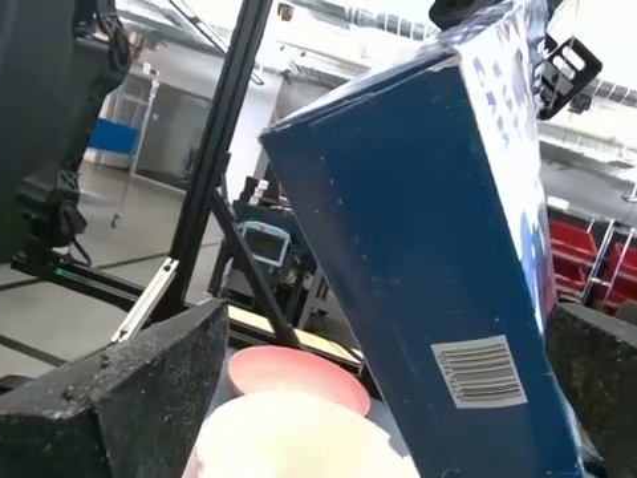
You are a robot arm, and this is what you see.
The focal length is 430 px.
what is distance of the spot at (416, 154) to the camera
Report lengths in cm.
Roughly 11.1 centimeters.
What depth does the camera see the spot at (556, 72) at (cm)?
Roughly 32.7 centimeters.
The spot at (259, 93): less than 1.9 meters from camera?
No.
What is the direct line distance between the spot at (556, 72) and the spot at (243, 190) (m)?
Roughly 2.392 meters.
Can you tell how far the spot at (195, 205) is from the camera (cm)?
Roughly 65.9 centimeters.
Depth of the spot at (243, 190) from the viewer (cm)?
Roughly 262.8 centimeters.
